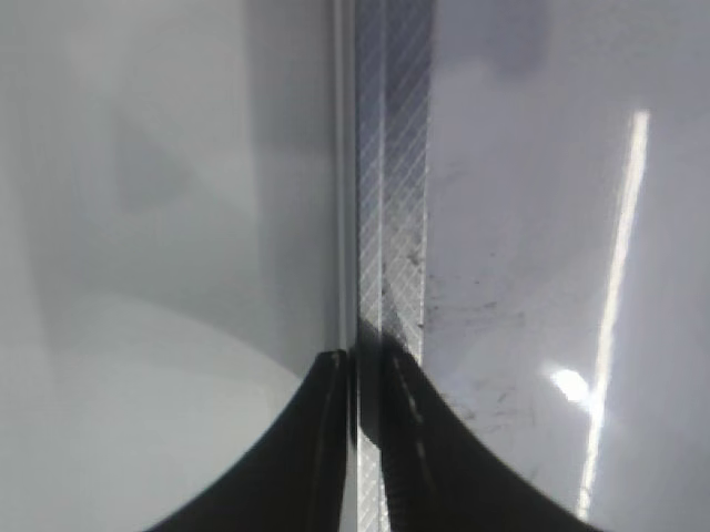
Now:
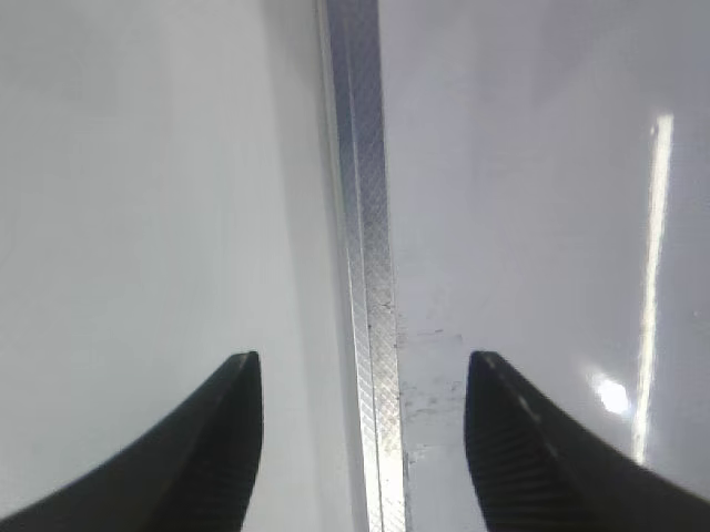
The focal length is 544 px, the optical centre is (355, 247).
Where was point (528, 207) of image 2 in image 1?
[651, 105]
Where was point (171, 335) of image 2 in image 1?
[23, 289]
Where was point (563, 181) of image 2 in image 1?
[707, 65]
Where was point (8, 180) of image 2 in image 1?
out of view
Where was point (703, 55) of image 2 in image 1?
out of view
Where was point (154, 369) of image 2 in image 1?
out of view
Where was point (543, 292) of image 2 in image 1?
[650, 249]
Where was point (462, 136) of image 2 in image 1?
out of view
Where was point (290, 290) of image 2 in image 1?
[247, 222]
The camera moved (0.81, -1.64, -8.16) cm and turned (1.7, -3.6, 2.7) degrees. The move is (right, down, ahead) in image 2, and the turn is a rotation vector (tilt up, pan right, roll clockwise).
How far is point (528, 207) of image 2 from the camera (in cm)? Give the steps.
In image 1: (651, 105)
Lens distortion: small
With the camera's turn undone = (651, 105) rotated by (-1.7, 3.6, -2.7) degrees = (687, 102)
Disparity in x = 687 − 528 = 159 px
Pixels from centre = 687 − 355 = 332 px
Depth = (focal length × move right − pixels from centre × move ahead) ÷ disparity = (544 × 0.81 − 332 × (-8.16)) ÷ 159 = (440.64 − (-2709.12)) ÷ 159 = 3149.76 ÷ 159 = 19.8 cm
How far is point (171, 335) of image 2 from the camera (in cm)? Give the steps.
In image 1: (23, 289)
Lens distortion: small
With the camera's turn undone = (23, 289) rotated by (-1.7, 3.6, -2.7) degrees = (70, 318)
Disparity in x = 70 − 171 = -101 px
Pixels from centre = 70 − 355 = -285 px
Depth = (focal length × move right − pixels from centre × move ahead) ÷ disparity = (544 × 0.81 − (-285) × (-8.16)) ÷ (-101) = (440.64 − 2325.6) ÷ (-101) = -1884.96 ÷ (-101) = 18.7 cm
